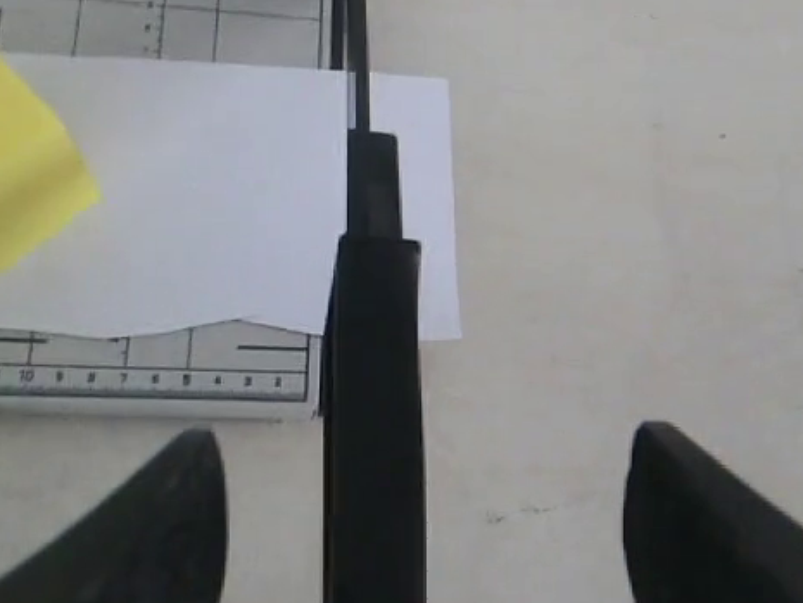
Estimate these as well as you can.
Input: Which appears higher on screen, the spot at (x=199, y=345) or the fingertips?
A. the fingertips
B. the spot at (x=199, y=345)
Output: B. the spot at (x=199, y=345)
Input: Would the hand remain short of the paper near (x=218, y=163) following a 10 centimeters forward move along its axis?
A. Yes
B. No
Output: A. Yes
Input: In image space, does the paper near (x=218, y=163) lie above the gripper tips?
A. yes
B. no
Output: A. yes
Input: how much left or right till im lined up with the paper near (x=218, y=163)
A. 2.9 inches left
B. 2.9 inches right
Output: A. 2.9 inches left
